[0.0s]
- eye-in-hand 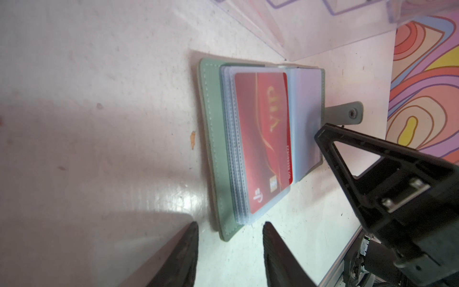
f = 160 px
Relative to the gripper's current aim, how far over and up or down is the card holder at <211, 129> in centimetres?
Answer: left 1.1 cm, up 5.1 cm
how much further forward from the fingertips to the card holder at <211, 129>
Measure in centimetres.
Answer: approximately 2.6 cm
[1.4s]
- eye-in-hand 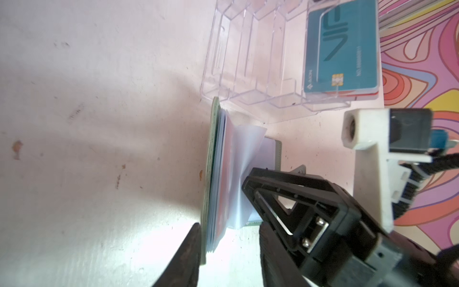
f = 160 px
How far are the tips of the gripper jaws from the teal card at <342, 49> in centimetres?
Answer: approximately 17.2 cm
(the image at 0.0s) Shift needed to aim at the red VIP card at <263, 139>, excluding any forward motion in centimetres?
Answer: right 2.5 cm, up 3.7 cm
